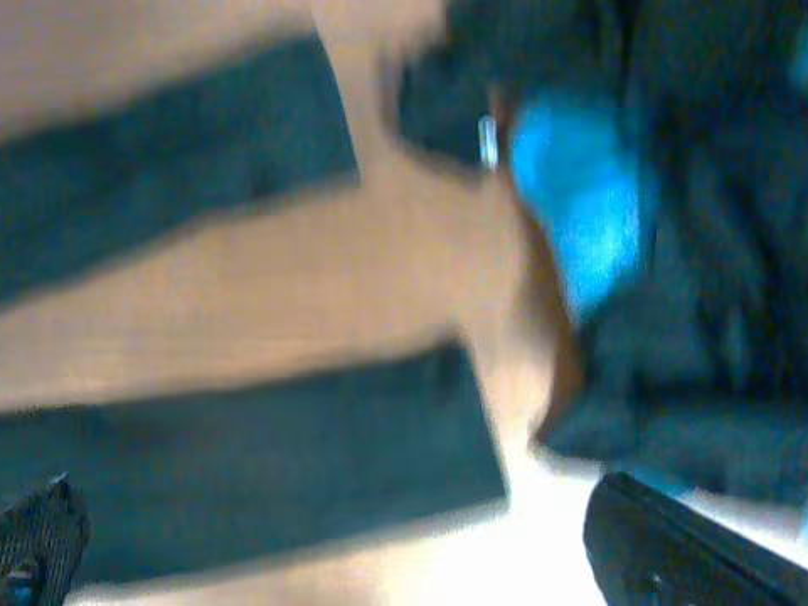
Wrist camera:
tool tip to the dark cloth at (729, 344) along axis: 24.4 cm.
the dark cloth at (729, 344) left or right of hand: Right.
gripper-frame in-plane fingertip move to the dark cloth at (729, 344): Right: 26.0 cm; down: 10.3 cm.
